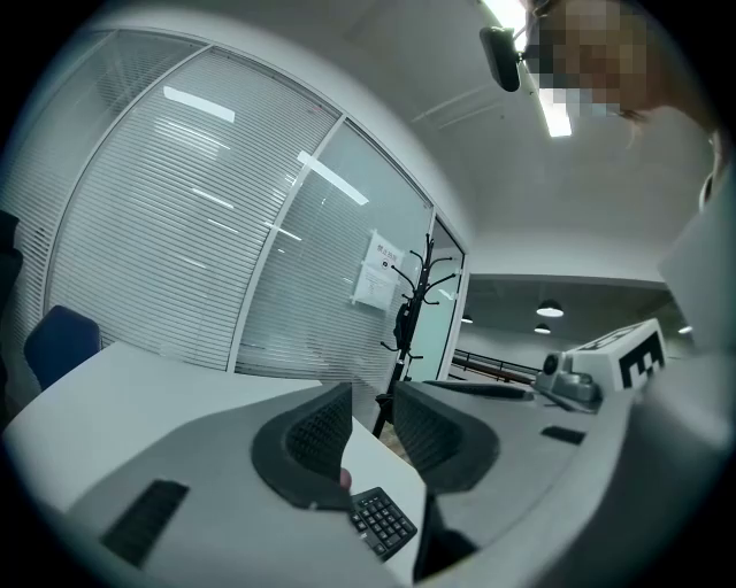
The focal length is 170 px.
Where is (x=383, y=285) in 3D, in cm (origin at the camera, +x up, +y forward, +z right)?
(5.1, 114.2, 9.6)

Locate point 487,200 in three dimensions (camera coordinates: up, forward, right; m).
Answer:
(1.498, 2.274, 1.898)

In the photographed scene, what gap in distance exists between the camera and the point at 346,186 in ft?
3.081

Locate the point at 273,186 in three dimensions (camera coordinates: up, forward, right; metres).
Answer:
(0.511, 0.689, -0.459)

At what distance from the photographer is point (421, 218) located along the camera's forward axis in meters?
1.395

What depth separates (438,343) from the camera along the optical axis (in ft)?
5.910

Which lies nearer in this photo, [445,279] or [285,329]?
[285,329]

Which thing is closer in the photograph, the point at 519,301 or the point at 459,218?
the point at 459,218

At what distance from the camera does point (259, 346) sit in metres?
0.713

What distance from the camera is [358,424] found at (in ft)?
1.870

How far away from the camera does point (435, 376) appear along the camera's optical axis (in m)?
1.821

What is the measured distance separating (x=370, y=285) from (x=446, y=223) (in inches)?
47.42

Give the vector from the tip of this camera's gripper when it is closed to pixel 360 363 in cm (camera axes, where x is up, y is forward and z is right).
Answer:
(-40.9, 97.1, -6.4)

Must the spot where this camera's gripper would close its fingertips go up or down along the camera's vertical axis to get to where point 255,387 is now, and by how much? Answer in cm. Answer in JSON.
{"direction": "down", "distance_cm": 33.9}

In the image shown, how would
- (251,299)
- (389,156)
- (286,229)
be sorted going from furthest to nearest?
(389,156) → (286,229) → (251,299)

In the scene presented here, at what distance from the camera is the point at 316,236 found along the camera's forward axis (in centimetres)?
86.0

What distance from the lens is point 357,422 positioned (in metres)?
0.583

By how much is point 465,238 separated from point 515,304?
430.0 cm

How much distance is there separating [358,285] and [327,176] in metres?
0.663

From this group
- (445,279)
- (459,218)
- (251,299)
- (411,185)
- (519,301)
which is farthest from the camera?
(519,301)

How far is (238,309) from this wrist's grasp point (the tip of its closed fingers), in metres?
0.791

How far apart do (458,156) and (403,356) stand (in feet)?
8.598

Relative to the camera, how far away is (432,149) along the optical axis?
1.492 meters

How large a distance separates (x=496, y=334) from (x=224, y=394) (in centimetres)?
624.2

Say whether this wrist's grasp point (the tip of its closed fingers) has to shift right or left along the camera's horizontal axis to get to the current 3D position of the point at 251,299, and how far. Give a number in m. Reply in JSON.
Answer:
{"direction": "left", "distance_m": 0.518}

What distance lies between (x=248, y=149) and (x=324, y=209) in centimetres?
49.8
